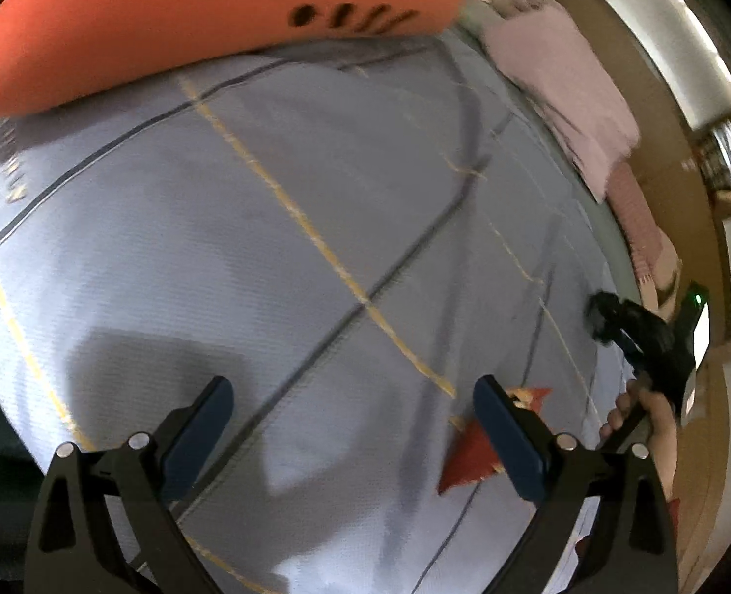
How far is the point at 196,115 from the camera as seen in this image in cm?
13.3

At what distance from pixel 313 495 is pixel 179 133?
0.203 meters

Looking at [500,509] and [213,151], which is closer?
[213,151]

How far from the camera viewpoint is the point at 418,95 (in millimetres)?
245

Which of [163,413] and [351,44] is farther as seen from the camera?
[351,44]

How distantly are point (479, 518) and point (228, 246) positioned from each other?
243mm

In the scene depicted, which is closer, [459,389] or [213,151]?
[213,151]

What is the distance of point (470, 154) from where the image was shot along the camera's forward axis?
0.841 feet

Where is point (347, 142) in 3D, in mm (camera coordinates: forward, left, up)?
(182, 11, 103)

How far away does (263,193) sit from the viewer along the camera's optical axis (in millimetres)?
146

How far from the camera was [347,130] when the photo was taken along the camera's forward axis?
18.5cm

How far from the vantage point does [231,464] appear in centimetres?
10.8

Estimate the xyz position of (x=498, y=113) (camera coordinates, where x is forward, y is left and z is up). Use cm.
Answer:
(34.4, -19.3, 26.1)

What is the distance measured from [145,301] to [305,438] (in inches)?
3.76

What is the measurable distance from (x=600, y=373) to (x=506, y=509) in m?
0.269

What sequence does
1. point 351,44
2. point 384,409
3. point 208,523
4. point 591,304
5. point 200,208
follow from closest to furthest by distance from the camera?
point 208,523
point 200,208
point 384,409
point 351,44
point 591,304

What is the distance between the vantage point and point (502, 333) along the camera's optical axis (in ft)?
0.708

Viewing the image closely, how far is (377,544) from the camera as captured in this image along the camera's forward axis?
0.127 m

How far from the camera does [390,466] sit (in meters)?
0.144

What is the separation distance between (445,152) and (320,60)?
13.3 cm

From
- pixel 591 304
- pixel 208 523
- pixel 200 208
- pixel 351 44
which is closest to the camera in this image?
pixel 208 523

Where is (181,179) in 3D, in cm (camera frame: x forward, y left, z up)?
(12.4, 9.3, 6.0)
